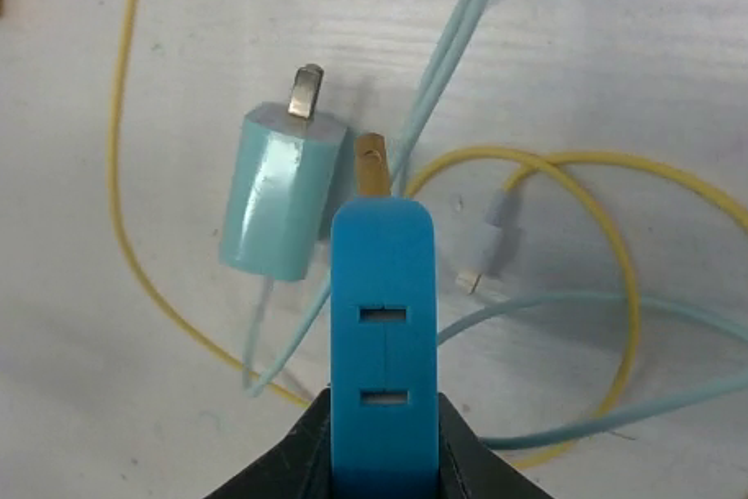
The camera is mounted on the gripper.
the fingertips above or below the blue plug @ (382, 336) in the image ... below
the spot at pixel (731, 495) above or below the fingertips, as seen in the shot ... below
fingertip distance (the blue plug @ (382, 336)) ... 5.5 cm
